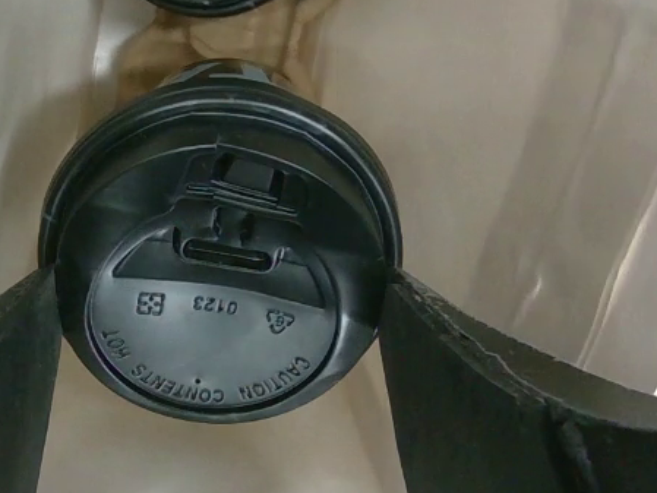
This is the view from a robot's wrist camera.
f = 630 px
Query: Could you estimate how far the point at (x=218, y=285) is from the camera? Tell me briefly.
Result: About 142 mm from the camera.
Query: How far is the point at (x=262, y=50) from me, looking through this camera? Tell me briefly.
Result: Somewhere near 219 mm.
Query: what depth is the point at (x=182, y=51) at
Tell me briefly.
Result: It's roughly 212 mm from the lens.
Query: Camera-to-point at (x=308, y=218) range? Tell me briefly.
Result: 135 mm or so.
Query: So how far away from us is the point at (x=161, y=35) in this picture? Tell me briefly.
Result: Approximately 211 mm.
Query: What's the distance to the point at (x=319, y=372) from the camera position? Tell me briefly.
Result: About 153 mm from the camera.
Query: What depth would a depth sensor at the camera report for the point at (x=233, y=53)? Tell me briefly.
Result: Looks like 214 mm.
